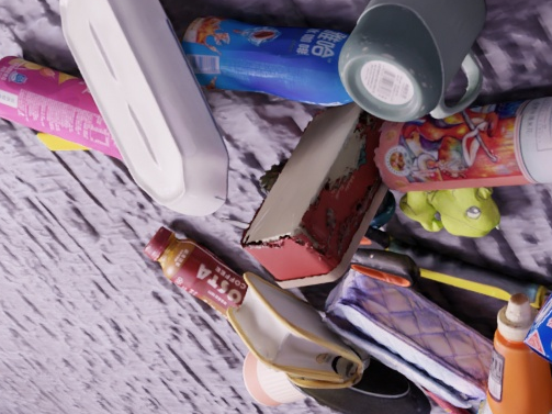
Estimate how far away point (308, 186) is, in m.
0.84
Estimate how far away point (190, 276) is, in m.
1.20
